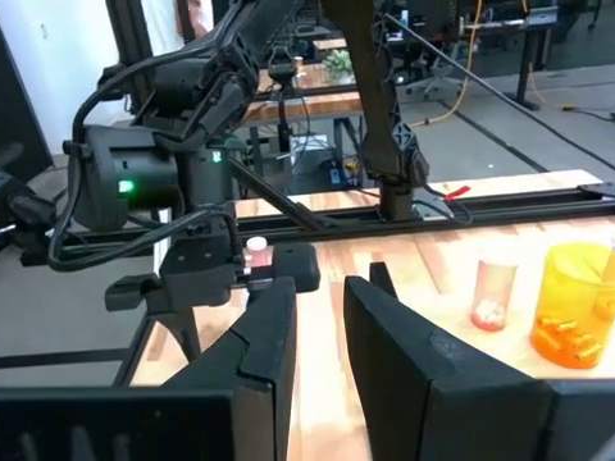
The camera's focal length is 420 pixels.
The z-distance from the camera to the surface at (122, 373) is 18 in.
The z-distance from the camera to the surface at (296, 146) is 113 in.
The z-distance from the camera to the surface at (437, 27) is 153 in.
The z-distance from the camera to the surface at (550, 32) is 181 in.
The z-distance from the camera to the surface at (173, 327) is 14 in.
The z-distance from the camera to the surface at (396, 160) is 24 in.
